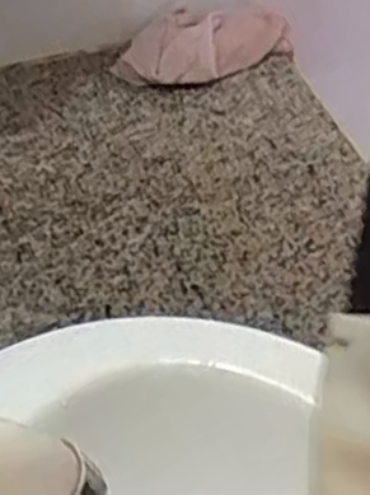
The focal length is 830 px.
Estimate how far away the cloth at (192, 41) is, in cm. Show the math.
Edges: (118, 57), (292, 51)
Actual span ≈ 18.1 cm
Apparent span = √((292 − 118)² + (57 − 51)²) = 174 px
Distance from the camera = focal length × actual span / apparent span = 830 × 18.1 / 174 = 86.3 cm
